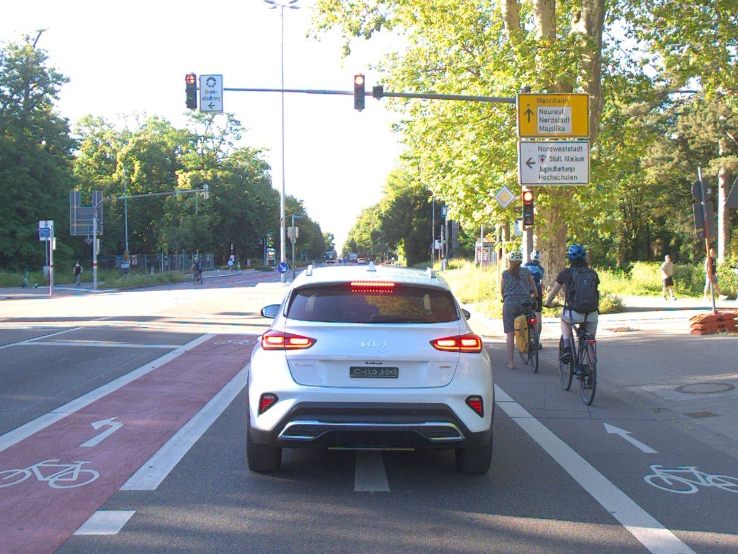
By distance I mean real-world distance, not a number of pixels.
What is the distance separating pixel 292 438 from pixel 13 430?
3501 mm

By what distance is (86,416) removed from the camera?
9000 millimetres

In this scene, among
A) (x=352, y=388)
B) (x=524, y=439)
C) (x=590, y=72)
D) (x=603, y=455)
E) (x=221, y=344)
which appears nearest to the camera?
(x=352, y=388)

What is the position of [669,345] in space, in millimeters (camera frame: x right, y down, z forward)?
(5117, 1115, 15302)

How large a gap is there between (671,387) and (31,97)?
192 feet

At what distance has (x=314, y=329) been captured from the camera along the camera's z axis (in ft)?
20.3

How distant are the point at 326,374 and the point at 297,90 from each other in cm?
1719

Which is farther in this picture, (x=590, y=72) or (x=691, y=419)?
(x=590, y=72)

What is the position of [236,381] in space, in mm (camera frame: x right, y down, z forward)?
(-1705, 1281, 11711)

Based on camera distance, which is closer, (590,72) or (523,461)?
(523,461)

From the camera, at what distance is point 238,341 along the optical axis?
17490 mm

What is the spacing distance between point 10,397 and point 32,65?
57179mm

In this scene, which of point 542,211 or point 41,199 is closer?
point 542,211

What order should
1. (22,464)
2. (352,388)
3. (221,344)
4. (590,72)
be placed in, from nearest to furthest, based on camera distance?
(352,388) < (22,464) < (221,344) < (590,72)

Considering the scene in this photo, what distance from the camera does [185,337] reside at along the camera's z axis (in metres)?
18.0

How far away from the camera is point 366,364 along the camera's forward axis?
6092mm

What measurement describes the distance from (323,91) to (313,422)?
17.3 metres

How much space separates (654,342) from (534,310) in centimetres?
364

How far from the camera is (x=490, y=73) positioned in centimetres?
2283

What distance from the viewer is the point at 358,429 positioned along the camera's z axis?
6061 millimetres

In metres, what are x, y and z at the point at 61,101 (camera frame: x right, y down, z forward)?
(-23.08, -12.56, 68.34)

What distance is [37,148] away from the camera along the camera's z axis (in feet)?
218

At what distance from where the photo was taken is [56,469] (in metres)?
6.79
